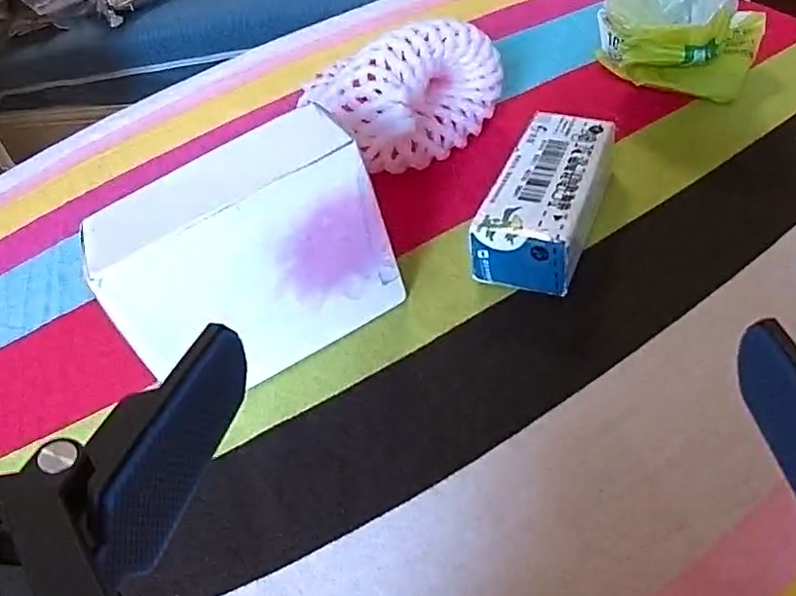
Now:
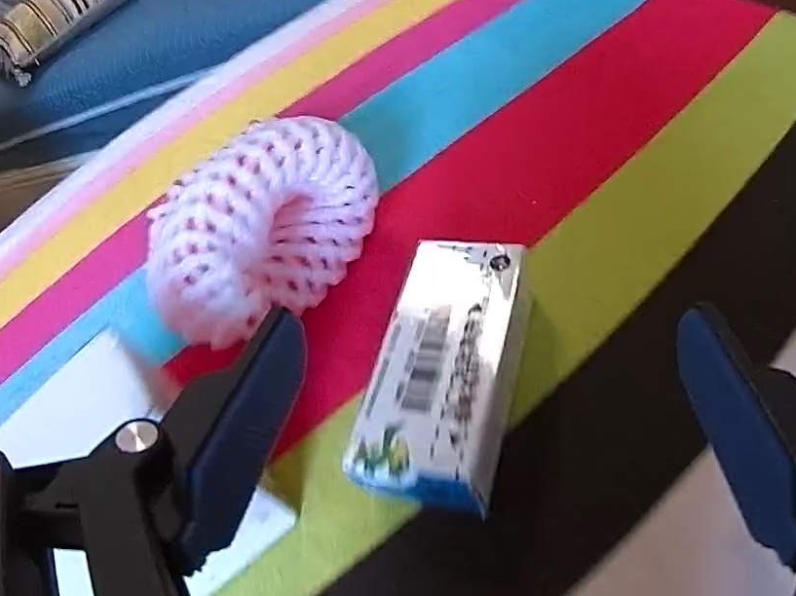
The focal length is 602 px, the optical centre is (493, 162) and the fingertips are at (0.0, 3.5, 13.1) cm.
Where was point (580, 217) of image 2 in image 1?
[649, 131]
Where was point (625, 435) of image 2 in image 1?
[671, 259]
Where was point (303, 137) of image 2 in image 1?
[460, 29]
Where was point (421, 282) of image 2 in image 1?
[537, 132]
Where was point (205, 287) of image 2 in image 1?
[377, 105]
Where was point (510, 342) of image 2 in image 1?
[594, 191]
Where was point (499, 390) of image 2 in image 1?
[584, 214]
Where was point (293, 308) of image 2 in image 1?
[426, 152]
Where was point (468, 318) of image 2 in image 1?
[571, 156]
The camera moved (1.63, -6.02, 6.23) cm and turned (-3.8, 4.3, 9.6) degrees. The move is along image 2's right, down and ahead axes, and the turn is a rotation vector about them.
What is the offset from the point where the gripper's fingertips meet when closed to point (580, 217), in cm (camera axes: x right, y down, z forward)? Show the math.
Same point in image 1: (649, 131)
Lens distortion: small
Without the rotation = (649, 131) rotated by (3.8, -4.3, -9.6) degrees = (592, 70)
Shift in y = 70 - 217 = -147 px
Pixels from centre = 70 - 162 = -92 px
Depth = (focal length * move down - pixels from centre * move ahead) / shift = (602 * (-6.02) - (-92) * 6.23) / (-147) = (-3624.04 - (-573.16)) / (-147) = -3050.88 / (-147) = 20.8 cm
Right of the camera = (x - centre x) * depth / focal length = (580 - 493) * 20.8 / 602 = 3.0 cm
Down from the camera = (y - centre y) * depth / focal length = (217 - 162) * 20.8 / 602 = 1.9 cm
Offset = (right, down, depth) - fingertips = (3.0, 1.9, 20.8) - (0.0, 3.5, 13.1) = (3.0, -1.6, 7.7) cm
Between the fingers? no
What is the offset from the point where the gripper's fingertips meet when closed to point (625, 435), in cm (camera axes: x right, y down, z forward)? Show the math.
Same point in image 1: (671, 259)
Lens distortion: too large to triangulate
Depth: about 14.3 cm
Right of the camera: about 3.5 cm
Down from the camera: about 7.2 cm
Offset = (right, down, depth) - fingertips = (3.5, 7.2, 14.3) - (0.0, 3.5, 13.1) = (3.5, 3.7, 1.2) cm
Between the fingers? no
